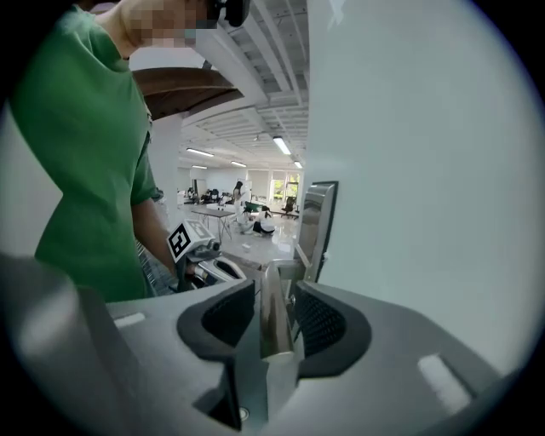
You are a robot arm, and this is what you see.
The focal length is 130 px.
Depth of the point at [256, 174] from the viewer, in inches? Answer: Approx. 171.3 in
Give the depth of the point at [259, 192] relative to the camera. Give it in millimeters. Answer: Approx. 4470 mm
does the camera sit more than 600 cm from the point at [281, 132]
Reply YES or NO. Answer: NO
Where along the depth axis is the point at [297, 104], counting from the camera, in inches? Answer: Approx. 50.7 in
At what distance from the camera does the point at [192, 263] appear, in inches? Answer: Approx. 8.2 in
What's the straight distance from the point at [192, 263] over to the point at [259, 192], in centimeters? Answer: Approx. 437.9 cm
